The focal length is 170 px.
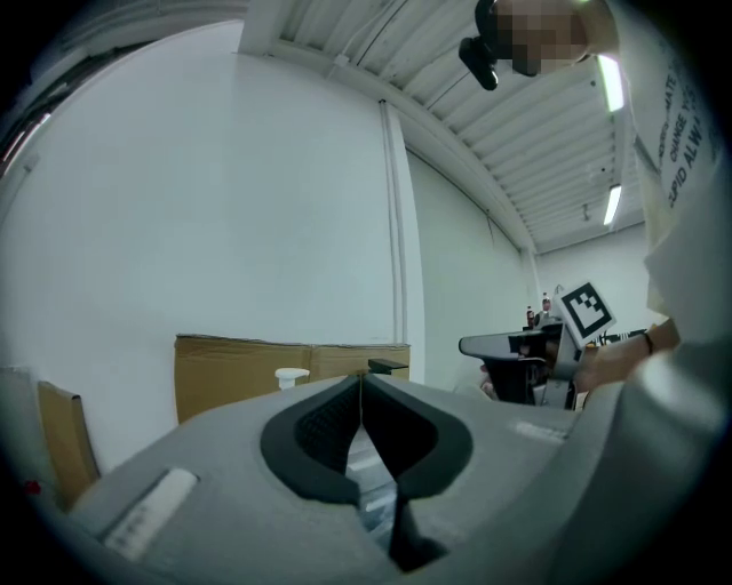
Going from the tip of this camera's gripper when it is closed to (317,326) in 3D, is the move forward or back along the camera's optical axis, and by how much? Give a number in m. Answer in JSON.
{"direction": "forward", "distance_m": 0.324}

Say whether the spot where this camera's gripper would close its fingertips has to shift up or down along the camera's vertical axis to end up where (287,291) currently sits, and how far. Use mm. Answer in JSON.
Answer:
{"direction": "up", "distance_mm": 53}

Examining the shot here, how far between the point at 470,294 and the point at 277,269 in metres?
1.367

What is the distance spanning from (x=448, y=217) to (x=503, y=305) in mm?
1232

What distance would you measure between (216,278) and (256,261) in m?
0.104

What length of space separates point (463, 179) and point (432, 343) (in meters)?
1.834

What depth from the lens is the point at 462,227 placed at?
4.652 ft

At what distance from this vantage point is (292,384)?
235 mm

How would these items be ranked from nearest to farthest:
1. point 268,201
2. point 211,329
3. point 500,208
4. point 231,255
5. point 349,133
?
point 211,329 < point 231,255 < point 268,201 < point 349,133 < point 500,208

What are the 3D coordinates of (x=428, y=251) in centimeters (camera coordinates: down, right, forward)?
(-25.5, 40.7, 105.0)

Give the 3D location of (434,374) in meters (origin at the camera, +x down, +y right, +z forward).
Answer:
(0.468, 0.394, 0.887)

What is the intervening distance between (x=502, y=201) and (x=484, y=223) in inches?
25.09

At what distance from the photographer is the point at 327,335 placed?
442 mm

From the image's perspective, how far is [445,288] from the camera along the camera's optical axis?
1076 millimetres

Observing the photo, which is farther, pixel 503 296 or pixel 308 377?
pixel 503 296

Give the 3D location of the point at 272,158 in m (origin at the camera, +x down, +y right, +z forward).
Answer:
(-0.445, -0.304, 0.450)

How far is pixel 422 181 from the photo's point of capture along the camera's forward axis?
123.0 cm

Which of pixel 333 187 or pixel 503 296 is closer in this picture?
pixel 333 187

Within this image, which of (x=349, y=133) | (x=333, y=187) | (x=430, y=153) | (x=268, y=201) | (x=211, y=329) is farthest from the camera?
(x=430, y=153)

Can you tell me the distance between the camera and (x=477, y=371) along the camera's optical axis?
45.48 inches

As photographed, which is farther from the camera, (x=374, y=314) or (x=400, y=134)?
(x=400, y=134)

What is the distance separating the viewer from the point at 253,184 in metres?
0.407

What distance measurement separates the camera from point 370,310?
52.4cm

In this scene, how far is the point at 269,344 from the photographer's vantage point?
34.1 centimetres

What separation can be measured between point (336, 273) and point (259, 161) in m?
0.451

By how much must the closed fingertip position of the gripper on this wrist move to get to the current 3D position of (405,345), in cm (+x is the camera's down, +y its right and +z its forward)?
(11.5, 11.9, 40.7)

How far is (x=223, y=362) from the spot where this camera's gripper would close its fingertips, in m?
0.358
